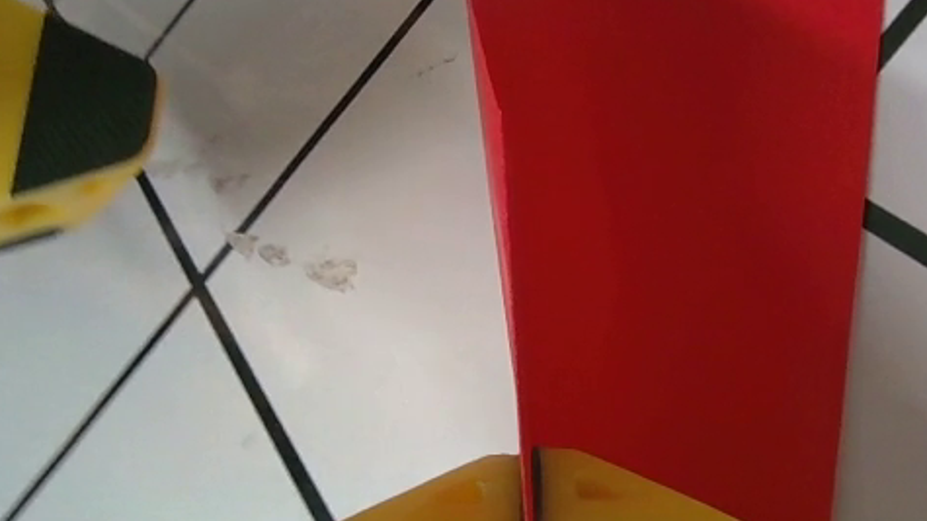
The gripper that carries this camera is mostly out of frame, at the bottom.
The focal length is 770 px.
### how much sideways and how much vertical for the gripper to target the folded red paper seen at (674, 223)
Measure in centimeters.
Right by 2.3 cm; up by 1.6 cm

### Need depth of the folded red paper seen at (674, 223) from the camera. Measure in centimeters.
12.4 cm

